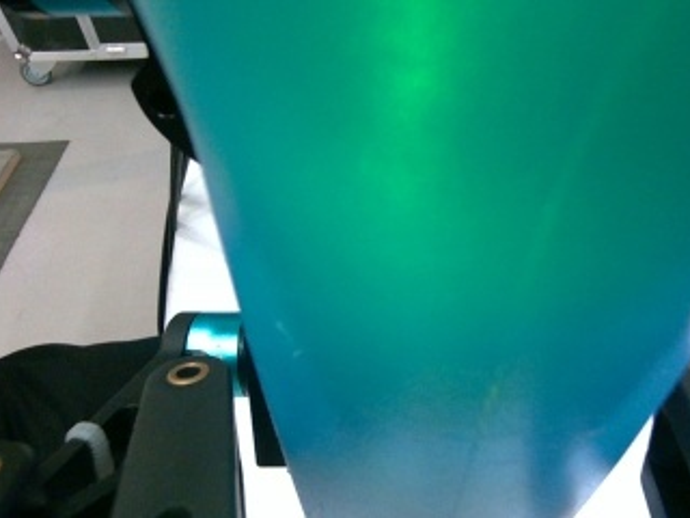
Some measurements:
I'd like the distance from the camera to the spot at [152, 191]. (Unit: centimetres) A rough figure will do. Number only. 140
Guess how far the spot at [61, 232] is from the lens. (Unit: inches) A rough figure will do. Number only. 51
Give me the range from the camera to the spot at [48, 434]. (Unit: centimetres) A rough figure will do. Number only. 31
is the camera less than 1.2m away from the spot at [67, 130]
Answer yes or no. No.
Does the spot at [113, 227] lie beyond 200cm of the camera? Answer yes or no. No.
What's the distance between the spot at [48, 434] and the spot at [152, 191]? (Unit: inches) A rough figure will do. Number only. 47
